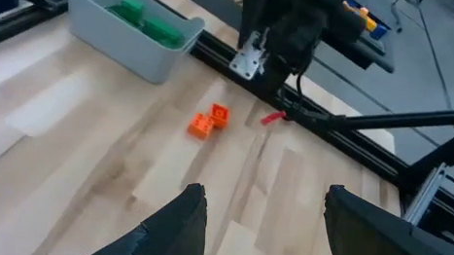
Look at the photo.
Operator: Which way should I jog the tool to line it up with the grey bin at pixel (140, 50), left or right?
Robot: left
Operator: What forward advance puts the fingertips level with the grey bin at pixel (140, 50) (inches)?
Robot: 15.9 inches
